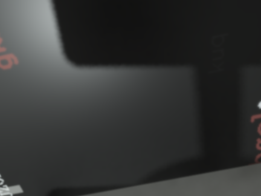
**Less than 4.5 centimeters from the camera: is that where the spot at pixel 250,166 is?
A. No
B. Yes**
A

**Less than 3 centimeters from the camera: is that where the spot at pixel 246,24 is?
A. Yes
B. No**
B

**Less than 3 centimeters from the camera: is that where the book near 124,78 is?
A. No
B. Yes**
A

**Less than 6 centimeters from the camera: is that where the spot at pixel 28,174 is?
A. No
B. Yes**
A

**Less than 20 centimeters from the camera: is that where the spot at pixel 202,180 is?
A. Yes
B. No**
A

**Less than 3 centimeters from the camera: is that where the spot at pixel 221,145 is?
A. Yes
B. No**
B

